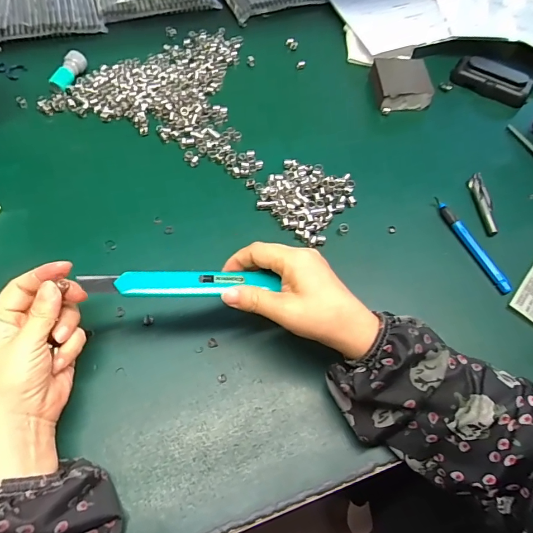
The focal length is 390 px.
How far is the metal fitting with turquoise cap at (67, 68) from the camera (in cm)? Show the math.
Edges: (81, 53), (57, 88)
Actual size across the view ~ 5.5 cm
Apparent size = sqrt((81 - 57)**2 + (88 - 53)**2) = 42 px
Distance = focal length * actual size / apparent size = 390 * 5.5 / 42 = 51.1 cm
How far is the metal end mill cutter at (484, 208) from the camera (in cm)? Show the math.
Edges: (472, 175), (496, 234)
Actual size across the view ~ 7.1 cm
Apparent size = sqrt((496 - 472)**2 + (234 - 175)**2) = 64 px
Distance = focal length * actual size / apparent size = 390 * 7.1 / 64 = 43.3 cm
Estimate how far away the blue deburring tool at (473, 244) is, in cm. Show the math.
Edges: (435, 198), (509, 293)
Actual size across the view ~ 12.5 cm
Apparent size = sqrt((509 - 435)**2 + (293 - 198)**2) = 120 px
Distance = focal length * actual size / apparent size = 390 * 12.5 / 120 = 40.6 cm
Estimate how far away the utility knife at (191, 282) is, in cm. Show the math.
Edges: (79, 285), (282, 283)
Actual size across the view ~ 15.7 cm
Apparent size = sqrt((282 - 79)**2 + (285 - 283)**2) = 203 px
Distance = focal length * actual size / apparent size = 390 * 15.7 / 203 = 30.2 cm
